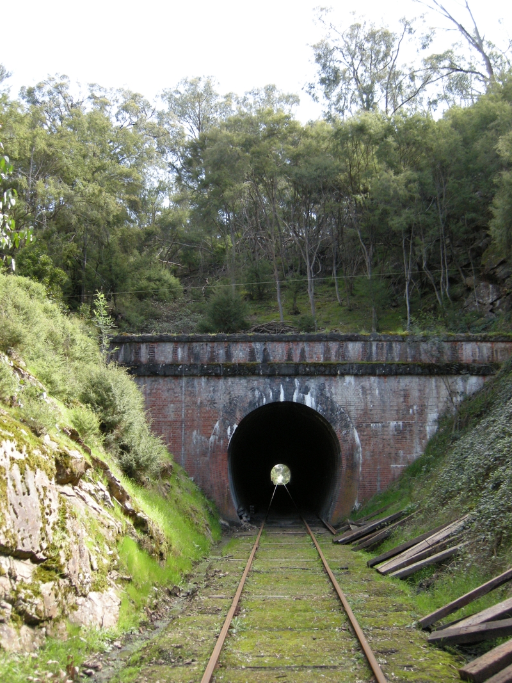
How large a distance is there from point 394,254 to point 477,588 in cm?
2480

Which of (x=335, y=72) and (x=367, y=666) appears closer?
(x=367, y=666)

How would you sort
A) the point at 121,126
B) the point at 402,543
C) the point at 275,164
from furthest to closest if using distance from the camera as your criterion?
the point at 121,126, the point at 275,164, the point at 402,543

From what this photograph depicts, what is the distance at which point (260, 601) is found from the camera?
310 inches

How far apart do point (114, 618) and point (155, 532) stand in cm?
248

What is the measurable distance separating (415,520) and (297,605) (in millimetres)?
4299

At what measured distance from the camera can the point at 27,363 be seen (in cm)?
918

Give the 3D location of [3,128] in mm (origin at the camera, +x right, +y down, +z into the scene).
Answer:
(-10121, -8517, 23422)

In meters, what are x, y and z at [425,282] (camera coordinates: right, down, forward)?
(8.31, -2.89, 28.69)

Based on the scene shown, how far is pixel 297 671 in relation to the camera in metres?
5.30

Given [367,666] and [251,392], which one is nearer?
[367,666]

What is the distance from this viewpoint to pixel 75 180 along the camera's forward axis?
2639 centimetres

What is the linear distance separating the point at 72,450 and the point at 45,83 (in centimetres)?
3710

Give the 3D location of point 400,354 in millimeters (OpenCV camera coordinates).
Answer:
(3819, 339, 15461)

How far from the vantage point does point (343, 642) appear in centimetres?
606

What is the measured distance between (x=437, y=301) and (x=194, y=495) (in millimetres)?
17097

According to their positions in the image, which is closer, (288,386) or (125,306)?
(288,386)

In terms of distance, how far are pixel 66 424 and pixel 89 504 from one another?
141cm

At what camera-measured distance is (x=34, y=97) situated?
37875 millimetres

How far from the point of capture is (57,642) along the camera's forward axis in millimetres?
5277

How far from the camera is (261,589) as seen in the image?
857 cm

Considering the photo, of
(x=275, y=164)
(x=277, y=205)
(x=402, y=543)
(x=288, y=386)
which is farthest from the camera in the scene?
(x=277, y=205)

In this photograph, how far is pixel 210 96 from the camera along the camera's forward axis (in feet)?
146
